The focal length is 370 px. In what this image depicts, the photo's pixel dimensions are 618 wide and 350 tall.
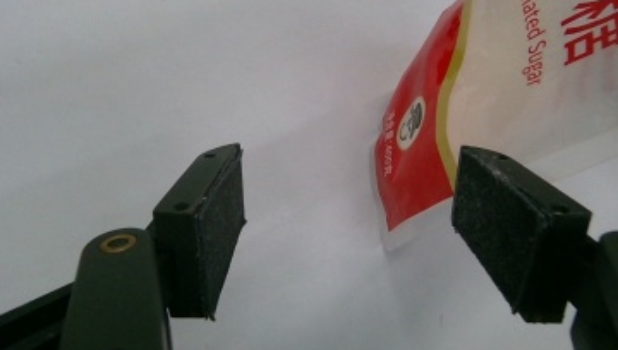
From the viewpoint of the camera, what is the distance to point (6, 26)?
0.161m

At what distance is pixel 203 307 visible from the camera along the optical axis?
7.6 centimetres

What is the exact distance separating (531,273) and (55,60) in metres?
0.191

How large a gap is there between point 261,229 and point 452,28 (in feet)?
0.366

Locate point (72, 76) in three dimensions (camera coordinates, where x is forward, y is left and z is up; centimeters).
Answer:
(16.1, 10.3, 4.3)

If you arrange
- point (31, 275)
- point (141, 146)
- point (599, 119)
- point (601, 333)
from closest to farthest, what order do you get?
point (601, 333) < point (599, 119) < point (31, 275) < point (141, 146)

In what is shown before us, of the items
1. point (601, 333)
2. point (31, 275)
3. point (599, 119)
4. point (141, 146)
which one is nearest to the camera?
point (601, 333)

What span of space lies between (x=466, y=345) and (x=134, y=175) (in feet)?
0.520

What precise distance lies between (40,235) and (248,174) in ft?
0.264

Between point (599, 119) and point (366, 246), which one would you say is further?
point (366, 246)

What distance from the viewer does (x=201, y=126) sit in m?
0.168

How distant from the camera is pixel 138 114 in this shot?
0.533 feet

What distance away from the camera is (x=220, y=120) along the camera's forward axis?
6.72 inches

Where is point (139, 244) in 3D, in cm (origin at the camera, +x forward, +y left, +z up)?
(7.0, 3.2, -1.3)

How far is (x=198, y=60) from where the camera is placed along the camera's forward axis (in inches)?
7.04

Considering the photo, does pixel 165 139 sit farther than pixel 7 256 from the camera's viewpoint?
Yes

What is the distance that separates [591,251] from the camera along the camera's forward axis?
6.9 centimetres

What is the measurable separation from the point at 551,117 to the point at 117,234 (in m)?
0.110

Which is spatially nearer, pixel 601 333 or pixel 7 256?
pixel 601 333

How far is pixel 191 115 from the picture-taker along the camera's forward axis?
6.62 inches

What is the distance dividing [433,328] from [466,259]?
0.121 feet

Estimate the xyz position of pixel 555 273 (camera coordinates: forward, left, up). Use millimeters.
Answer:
(71, -47, -19)

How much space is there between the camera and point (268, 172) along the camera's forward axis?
16.8 centimetres
